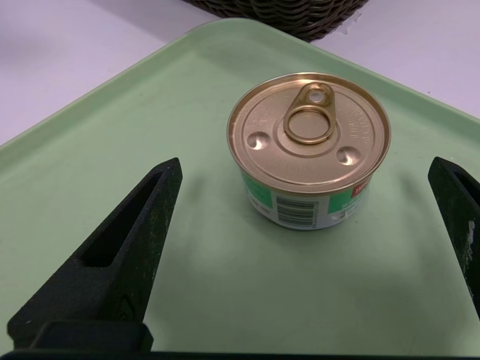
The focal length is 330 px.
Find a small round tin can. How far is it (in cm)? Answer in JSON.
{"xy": [310, 133], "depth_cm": 13.7}
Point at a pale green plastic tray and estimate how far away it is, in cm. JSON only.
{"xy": [347, 289], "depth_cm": 13.2}
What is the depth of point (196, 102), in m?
0.200
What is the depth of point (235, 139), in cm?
13.5
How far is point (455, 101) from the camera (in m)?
0.193
